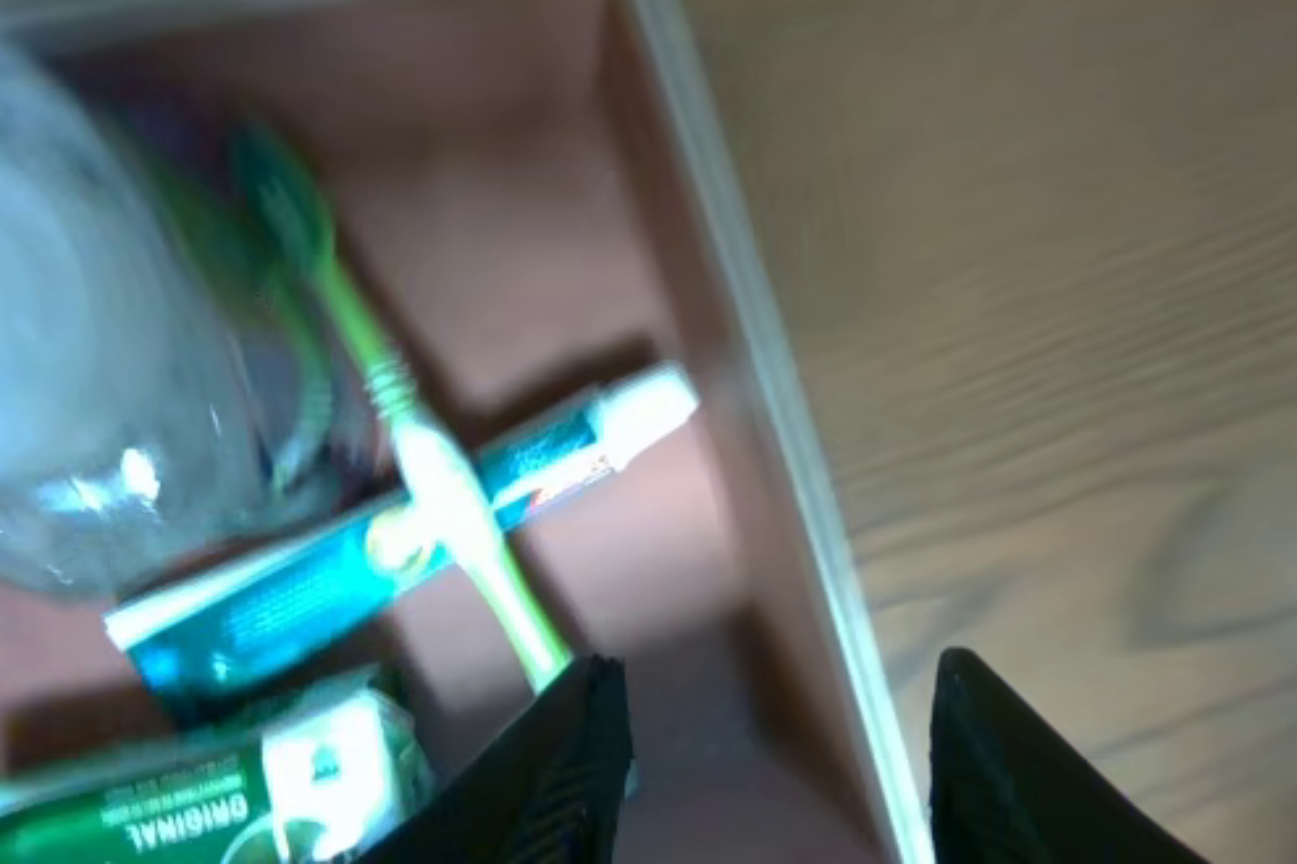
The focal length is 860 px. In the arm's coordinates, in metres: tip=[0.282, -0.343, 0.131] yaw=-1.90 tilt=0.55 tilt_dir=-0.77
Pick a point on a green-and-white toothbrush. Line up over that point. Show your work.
Green-and-white toothbrush: at (282, 193)
Going straight down, the gripper lands at: (622, 533)
Error right in the image ≈ -0.076 m
Error up in the image ≈ 0.079 m
Image right, in the arm's axes = (cos(yaw), sin(yaw)) = (cos(-1.90), sin(-1.90)) = (-0.323, -0.946)
Image up, in the arm's axes = (-sin(yaw), cos(yaw)) = (0.946, -0.323)
Move = error right × image right + error up × image up = -0.076 × (-0.323, -0.946) + 0.079 × (0.946, -0.323) = (0.099, 0.046) m
Target = tip + move = (0.282, -0.343) + (0.099, 0.046) = (0.381, -0.297) m
Length of the move = √(0.099² + 0.046²) = 0.109 m
Lined up already (within 0.02 m)? 0.109 ≥ 0.02, so no
